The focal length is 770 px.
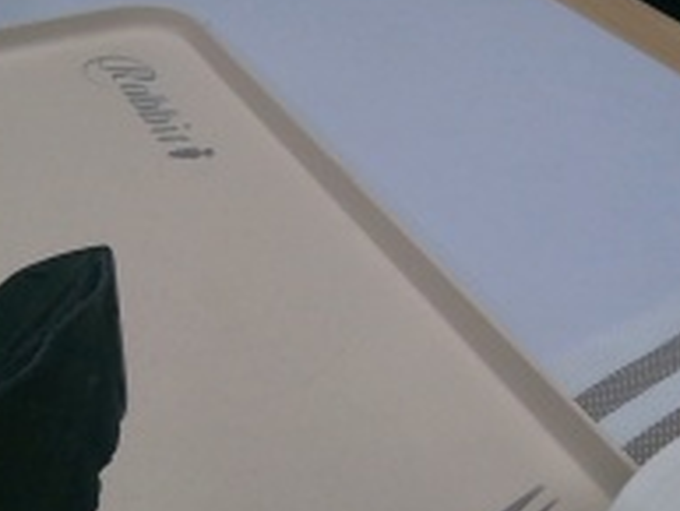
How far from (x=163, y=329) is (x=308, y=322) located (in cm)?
5.1

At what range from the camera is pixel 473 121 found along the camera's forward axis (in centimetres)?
39.0

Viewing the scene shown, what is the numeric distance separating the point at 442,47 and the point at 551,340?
8.71 inches

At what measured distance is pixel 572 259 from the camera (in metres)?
0.320

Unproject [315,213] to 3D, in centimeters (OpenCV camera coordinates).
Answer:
(-1.0, -1.8, 32.2)

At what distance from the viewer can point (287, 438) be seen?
24.3 centimetres

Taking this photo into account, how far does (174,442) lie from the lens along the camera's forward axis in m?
0.240

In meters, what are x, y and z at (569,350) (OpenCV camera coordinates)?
(0.085, 0.035, 0.283)

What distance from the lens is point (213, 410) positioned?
0.817 feet

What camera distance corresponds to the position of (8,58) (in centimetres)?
39.4

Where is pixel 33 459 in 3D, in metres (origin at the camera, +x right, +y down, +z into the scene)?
(-0.027, 0.018, 0.069)

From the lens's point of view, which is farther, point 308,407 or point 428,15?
point 428,15

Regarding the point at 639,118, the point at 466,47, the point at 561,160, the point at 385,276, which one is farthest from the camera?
the point at 466,47

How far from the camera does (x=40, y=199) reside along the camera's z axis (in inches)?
12.41

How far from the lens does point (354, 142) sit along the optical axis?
367 mm

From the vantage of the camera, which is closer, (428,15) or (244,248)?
(244,248)

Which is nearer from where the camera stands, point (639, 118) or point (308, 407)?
point (308, 407)

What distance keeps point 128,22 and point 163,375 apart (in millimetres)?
242

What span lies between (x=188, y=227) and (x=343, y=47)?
17.6 cm

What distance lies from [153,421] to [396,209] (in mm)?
142

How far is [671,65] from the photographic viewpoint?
1.558 feet

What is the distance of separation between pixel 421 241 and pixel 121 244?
4.77 inches

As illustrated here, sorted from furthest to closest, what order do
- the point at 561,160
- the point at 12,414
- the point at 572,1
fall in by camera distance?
the point at 572,1, the point at 561,160, the point at 12,414
